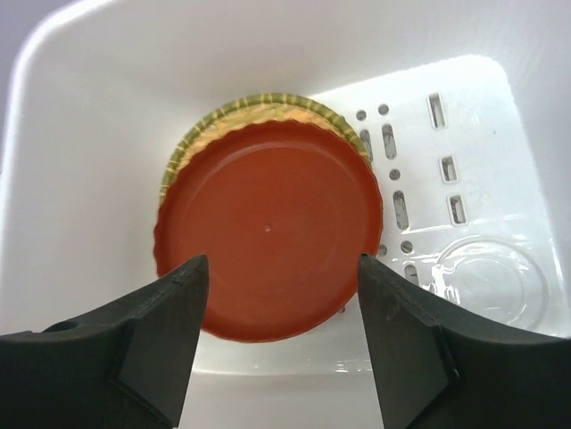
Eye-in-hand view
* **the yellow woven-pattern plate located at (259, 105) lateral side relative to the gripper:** left
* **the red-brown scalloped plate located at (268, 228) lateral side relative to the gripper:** left
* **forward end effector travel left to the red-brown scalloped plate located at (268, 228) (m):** 0.095
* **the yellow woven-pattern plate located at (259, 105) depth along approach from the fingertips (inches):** 7.8
